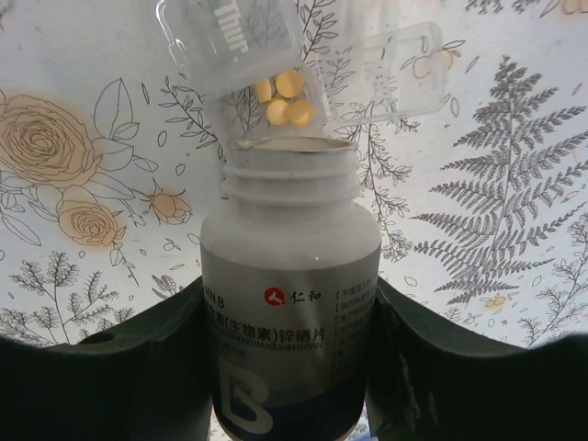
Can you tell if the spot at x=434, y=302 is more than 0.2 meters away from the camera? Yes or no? Yes
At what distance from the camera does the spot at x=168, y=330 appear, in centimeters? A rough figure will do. Somewhere near 8 centimeters.
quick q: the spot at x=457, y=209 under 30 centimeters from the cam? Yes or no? Yes
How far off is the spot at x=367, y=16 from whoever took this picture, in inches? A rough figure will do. Around 5 inches.
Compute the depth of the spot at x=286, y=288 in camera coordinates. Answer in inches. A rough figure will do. The camera is 3 inches from the spot at x=286, y=288.
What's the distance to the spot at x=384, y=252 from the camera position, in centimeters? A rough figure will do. 21 centimeters, roughly.
